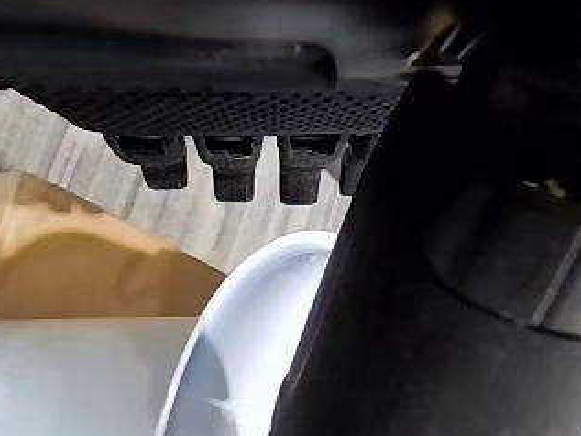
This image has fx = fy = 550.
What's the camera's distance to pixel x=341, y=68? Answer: Around 6.2 centimetres.
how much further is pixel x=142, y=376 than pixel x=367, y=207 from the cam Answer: Around 11.7 centimetres.
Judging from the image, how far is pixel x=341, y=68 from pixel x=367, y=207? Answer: Around 1.6 centimetres.
